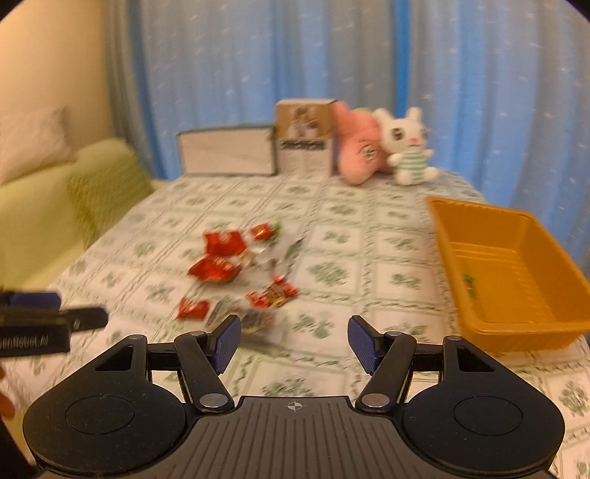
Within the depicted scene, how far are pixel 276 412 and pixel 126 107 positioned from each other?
1675mm

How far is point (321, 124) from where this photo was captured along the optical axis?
578 mm

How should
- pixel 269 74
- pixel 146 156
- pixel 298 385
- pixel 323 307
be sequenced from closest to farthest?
pixel 298 385 → pixel 323 307 → pixel 269 74 → pixel 146 156

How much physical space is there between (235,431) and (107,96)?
186.4 centimetres

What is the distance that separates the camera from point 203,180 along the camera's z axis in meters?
0.66

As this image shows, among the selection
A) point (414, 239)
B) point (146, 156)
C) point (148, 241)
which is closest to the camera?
point (414, 239)

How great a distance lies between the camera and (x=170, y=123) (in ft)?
3.82

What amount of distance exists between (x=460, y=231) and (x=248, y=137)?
1.637 feet

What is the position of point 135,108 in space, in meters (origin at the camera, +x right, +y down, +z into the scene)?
(-0.844, -0.786, 1.146)

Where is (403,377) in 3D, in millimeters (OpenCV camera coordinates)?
(30, 33, 66)

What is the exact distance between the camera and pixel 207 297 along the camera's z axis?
1.028 ft

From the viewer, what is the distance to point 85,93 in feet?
3.37

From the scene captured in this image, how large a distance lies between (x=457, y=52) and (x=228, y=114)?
85.5cm

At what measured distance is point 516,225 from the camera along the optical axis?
344 millimetres

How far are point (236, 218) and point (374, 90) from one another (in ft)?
1.80

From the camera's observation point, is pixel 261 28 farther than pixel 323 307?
Yes

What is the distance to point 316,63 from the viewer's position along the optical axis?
0.74 meters

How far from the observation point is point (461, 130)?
0.65m

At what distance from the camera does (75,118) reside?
1.02m

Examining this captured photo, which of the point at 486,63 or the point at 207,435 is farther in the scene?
the point at 486,63

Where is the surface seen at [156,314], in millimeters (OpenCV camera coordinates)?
(-159, 69, 290)

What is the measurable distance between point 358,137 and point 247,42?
611 millimetres

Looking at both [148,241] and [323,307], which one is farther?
[148,241]
